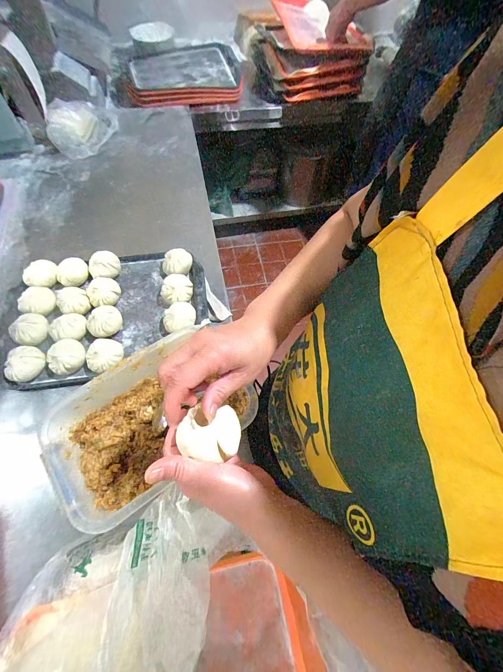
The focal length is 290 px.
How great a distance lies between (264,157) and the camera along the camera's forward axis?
131.6cm

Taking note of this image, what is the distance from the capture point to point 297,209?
64.84 inches

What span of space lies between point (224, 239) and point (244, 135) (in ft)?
1.778

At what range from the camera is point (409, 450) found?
0.201 metres

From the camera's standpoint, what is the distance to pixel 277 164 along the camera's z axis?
1373 mm

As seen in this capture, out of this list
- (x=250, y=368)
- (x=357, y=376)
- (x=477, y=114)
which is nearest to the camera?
(x=477, y=114)

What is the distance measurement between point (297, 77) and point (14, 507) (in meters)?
1.436

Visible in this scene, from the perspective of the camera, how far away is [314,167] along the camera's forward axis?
1462mm

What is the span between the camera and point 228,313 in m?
0.657

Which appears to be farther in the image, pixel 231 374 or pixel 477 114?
pixel 231 374

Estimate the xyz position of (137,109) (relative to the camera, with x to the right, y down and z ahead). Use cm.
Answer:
(-38.7, -76.9, 97.2)

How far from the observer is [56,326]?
56.9 centimetres

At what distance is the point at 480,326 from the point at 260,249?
1.599 m

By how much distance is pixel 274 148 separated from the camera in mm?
1287

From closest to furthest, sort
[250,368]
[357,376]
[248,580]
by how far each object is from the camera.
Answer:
[357,376], [250,368], [248,580]

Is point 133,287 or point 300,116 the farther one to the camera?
point 300,116

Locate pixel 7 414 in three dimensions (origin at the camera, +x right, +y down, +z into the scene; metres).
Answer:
(-0.459, 0.147, 0.536)

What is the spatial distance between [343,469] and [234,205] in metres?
1.509

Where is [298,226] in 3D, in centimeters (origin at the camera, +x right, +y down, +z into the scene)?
(29.3, -68.1, 176.9)

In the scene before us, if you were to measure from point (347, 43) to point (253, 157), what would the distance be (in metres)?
0.497

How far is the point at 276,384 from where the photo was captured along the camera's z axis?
423mm

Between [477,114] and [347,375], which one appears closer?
[477,114]

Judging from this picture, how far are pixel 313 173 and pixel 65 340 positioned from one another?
4.731 ft
